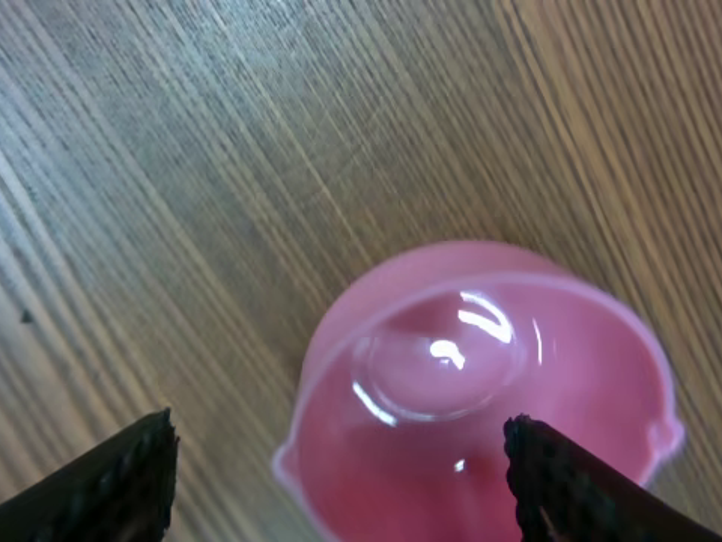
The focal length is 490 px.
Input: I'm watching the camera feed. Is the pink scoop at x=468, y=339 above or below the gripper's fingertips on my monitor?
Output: In the picture, the pink scoop at x=468, y=339 is above the gripper's fingertips.
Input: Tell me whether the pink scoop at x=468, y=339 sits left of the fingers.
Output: no
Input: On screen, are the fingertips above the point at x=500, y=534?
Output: Yes.
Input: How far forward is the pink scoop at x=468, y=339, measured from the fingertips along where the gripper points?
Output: Looks like 0.035m.
